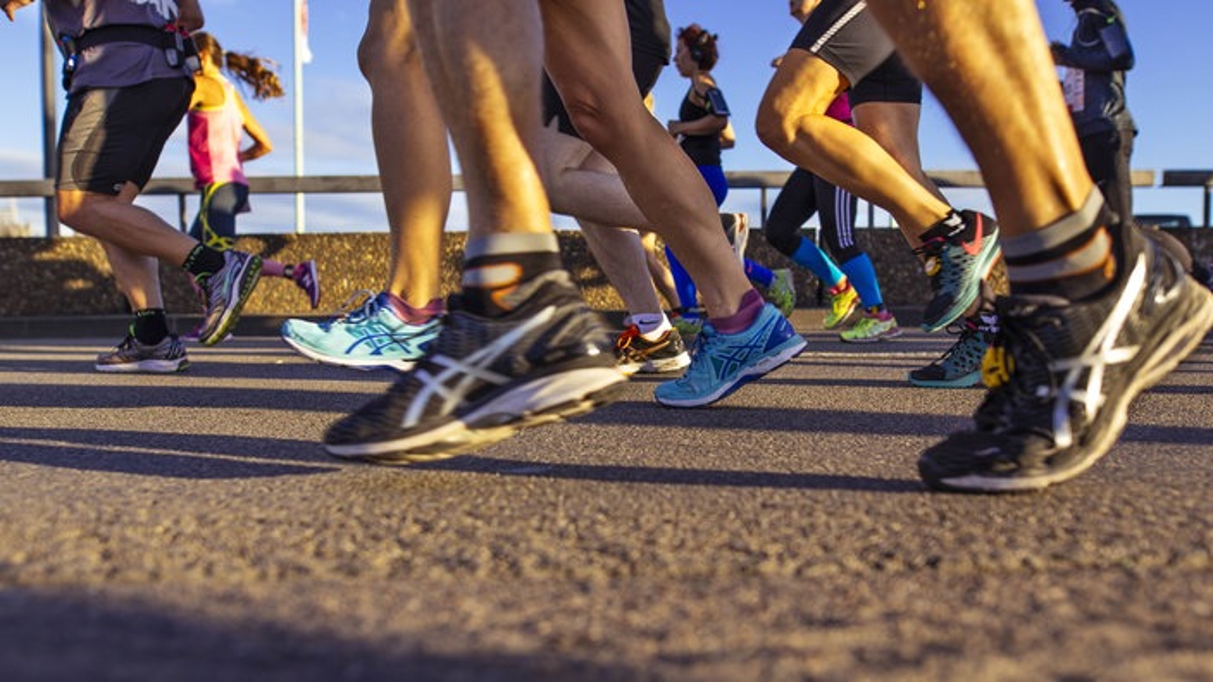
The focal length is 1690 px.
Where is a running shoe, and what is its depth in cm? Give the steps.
Pixel: (490, 381)
Edge pixels: (331, 453), (603, 326)
Apparent size = √((603 - 331)² + (453 - 326)²) = 300 px
True size ≈ 28.6 cm
Distance = focal length × true size / apparent size = 1690 × 28.6 / 300 = 161.1 cm
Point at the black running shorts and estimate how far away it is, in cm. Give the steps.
Pixel: (118, 133)
Edge pixels: (55, 181), (192, 80)
Apparent size = √((192 - 55)² + (181 - 80)²) = 170 px
True size ≈ 33.1 cm
Distance = focal length × true size / apparent size = 1690 × 33.1 / 170 = 329.1 cm
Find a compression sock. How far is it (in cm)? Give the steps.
Pixel: (1065, 255)
Edge pixels: (1010, 279), (1110, 233)
Apparent size = √((1110 - 1010)² + (279 - 233)²) = 110 px
True size ≈ 10.3 cm
Distance = focal length × true size / apparent size = 1690 × 10.3 / 110 = 158.2 cm
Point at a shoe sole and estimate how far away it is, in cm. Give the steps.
Pixel: (497, 419)
Edge pixels: (331, 453), (624, 378)
Apparent size = √((624 - 331)² + (453 - 378)²) = 302 px
True size ≈ 28.6 cm
Distance = focal length × true size / apparent size = 1690 × 28.6 / 302 = 160.0 cm
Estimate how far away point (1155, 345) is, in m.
1.60
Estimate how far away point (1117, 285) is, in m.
1.59
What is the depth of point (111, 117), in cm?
328.6
